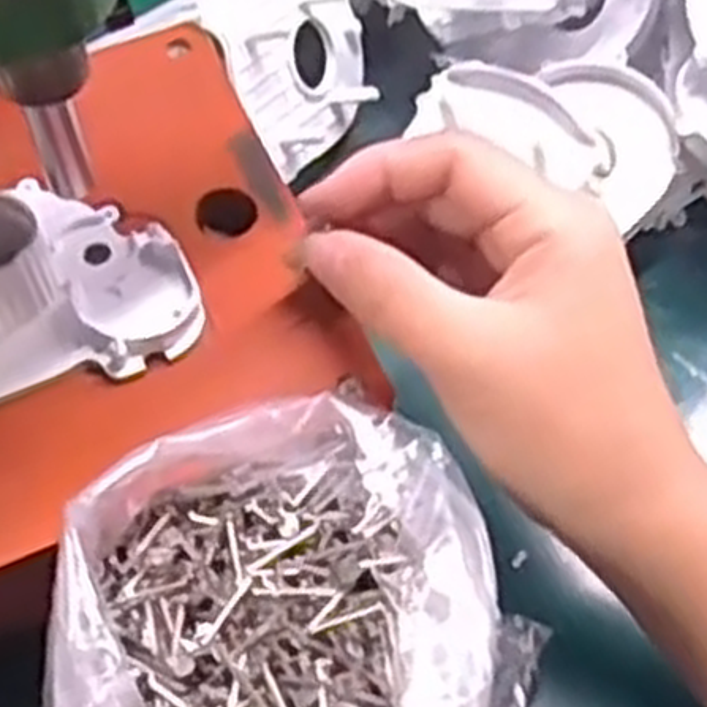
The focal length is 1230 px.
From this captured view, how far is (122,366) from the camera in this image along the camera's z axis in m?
0.327

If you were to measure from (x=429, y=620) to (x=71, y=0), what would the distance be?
0.153 meters

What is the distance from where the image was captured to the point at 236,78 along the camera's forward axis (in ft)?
1.321

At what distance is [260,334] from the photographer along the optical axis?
1.099ft

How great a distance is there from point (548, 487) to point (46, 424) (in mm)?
132

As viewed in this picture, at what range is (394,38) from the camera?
45.4 centimetres

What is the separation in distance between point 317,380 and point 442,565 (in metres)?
0.073

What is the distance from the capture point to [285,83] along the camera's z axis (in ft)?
1.377

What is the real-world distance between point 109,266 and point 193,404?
4.7 centimetres

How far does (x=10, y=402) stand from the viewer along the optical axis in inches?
12.86

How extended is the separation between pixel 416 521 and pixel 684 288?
174 mm

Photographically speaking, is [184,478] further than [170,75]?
No

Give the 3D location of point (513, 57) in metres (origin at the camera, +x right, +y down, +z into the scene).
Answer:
(0.059, -0.108, 0.455)

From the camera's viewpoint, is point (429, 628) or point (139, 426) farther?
point (139, 426)

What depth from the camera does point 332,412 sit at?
1.007 ft

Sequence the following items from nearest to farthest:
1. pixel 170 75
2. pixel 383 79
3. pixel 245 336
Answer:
pixel 245 336
pixel 170 75
pixel 383 79

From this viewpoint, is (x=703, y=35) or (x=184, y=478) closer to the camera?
(x=184, y=478)

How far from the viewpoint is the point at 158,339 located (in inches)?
12.87

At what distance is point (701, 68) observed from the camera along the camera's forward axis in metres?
0.404

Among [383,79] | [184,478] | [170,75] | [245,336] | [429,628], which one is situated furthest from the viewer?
[383,79]

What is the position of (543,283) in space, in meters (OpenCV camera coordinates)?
(0.045, -0.016, 0.292)

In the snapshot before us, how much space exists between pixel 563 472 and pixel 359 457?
0.050m

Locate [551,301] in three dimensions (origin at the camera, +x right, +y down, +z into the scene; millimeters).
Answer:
(47, -12, 291)
